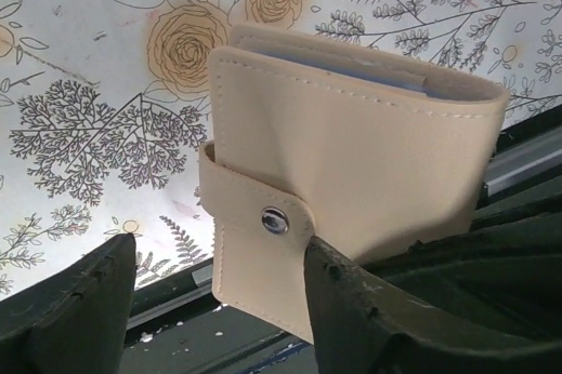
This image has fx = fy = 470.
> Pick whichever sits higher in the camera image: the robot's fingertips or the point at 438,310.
the robot's fingertips
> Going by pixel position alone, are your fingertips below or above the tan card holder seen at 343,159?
below
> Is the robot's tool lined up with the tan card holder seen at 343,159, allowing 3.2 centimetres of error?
nope
